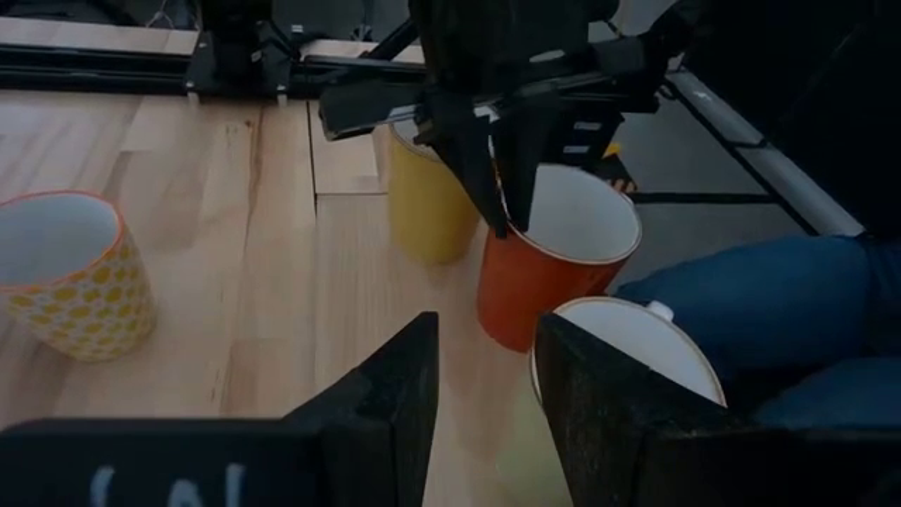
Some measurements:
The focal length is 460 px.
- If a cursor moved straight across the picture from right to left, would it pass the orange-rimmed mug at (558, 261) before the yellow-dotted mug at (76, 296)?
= yes
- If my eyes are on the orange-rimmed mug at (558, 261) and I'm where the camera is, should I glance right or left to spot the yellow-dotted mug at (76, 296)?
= left
